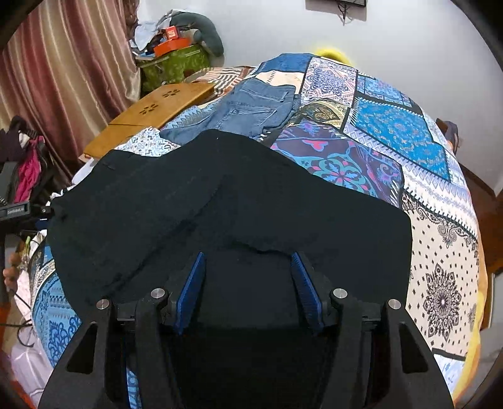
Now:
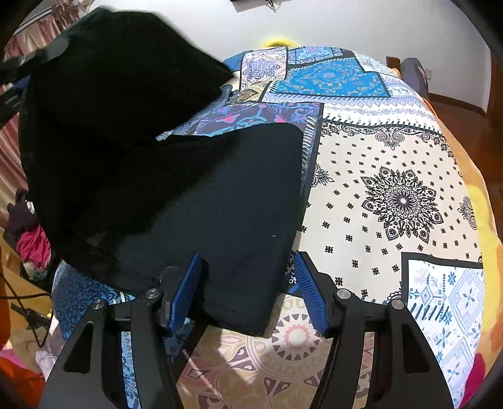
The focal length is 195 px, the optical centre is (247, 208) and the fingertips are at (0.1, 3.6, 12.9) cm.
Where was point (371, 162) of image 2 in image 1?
[432, 256]
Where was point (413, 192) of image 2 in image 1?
[450, 295]
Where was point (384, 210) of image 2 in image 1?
[432, 309]
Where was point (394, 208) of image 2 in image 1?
[436, 308]
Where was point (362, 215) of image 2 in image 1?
[422, 315]
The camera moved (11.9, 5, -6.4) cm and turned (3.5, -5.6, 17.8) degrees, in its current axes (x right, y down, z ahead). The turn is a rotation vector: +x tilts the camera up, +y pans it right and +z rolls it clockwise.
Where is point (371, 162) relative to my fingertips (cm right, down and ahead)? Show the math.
Match in image 1: (432, 256)
Lens distortion: too large to triangulate
Depth ≈ 20.2 cm
Right of the camera ≈ 15.5 cm
Down from the camera ≈ -5.8 cm
Offset = (right, down, depth) - fingertips = (15.5, -5.8, 20.2) - (0.1, 3.6, 12.9) = (15.4, -9.4, 7.3) cm
Between the fingers? no
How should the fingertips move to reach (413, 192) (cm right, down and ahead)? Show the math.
Match in image 1: (450, 295)
Lens distortion: too large to triangulate
Depth ≈ 15.7 cm
Right of the camera ≈ 18.6 cm
Down from the camera ≈ -1.8 cm
Offset = (right, down, depth) - fingertips = (18.6, -1.8, 15.7) - (0.1, 3.6, 12.9) = (18.5, -5.4, 2.8) cm
Between the fingers? no
